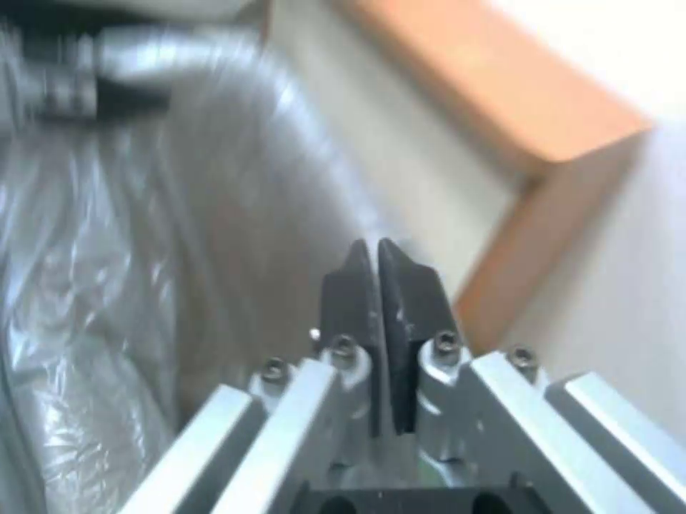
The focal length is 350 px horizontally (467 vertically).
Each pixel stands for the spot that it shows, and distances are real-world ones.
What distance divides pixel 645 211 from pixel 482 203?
1.114 feet

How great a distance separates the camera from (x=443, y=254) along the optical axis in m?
0.324

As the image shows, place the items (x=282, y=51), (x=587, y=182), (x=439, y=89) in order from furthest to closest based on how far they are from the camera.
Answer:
(x=282, y=51) > (x=587, y=182) > (x=439, y=89)

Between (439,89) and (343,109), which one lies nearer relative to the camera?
(439,89)

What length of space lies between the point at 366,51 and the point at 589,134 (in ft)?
0.753

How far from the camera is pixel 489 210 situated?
282 millimetres

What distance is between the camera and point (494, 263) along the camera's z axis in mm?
307

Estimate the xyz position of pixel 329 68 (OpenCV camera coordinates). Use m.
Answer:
(-0.017, -0.161, 0.398)

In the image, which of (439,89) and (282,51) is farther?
(282,51)

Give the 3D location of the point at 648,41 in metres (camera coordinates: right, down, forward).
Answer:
(0.380, -0.201, 0.427)

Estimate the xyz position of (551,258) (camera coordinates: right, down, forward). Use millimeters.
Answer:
(300, 3, 498)

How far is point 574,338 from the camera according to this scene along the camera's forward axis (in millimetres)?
556

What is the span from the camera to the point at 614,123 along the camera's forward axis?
0.411 metres

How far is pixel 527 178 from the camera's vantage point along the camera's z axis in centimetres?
25.9

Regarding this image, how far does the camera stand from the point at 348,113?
1.273ft

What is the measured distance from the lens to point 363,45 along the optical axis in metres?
0.354

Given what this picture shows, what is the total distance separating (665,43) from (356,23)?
0.384 m

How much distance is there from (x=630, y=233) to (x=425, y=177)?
0.357m

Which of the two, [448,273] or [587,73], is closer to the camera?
[448,273]

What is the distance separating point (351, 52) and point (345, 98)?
0.036m

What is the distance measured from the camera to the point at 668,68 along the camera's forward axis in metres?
0.419

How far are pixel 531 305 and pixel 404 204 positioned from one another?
379 millimetres

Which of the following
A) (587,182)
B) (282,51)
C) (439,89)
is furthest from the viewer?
(282,51)
